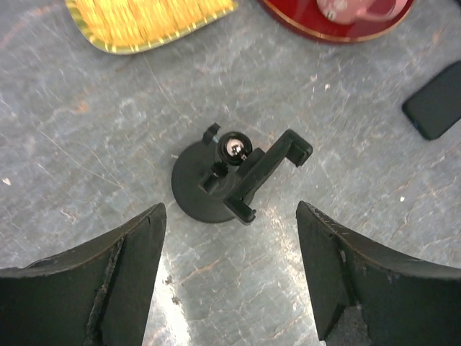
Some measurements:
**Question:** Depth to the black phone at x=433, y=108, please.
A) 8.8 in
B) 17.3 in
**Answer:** B) 17.3 in

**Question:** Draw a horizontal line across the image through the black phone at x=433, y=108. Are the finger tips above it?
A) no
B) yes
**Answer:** A) no

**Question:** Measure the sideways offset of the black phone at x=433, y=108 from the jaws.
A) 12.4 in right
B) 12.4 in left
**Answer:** A) 12.4 in right

